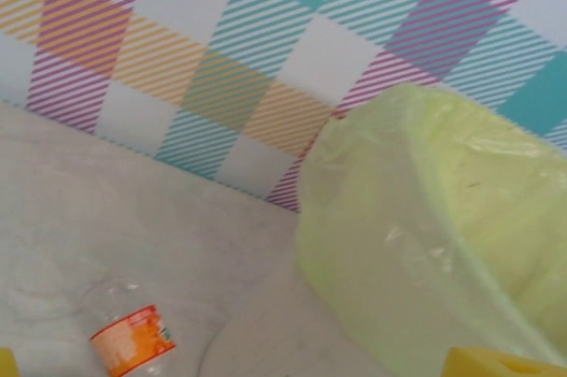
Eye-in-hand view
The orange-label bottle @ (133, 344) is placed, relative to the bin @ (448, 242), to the left in this shot.
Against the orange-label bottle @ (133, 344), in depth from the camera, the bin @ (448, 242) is closer.
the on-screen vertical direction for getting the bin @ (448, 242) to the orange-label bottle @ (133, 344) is down
